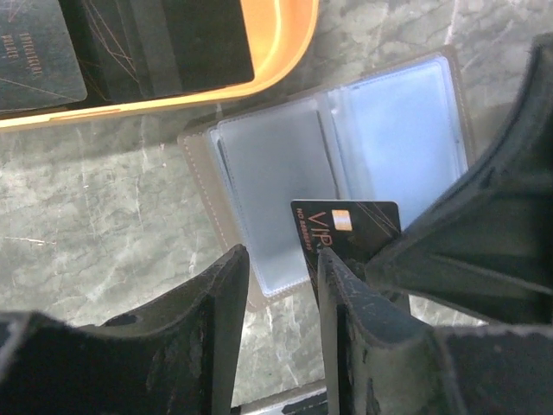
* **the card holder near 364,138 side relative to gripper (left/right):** Right
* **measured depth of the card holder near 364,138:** 7.9 in
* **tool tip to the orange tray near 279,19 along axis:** 4.2 in
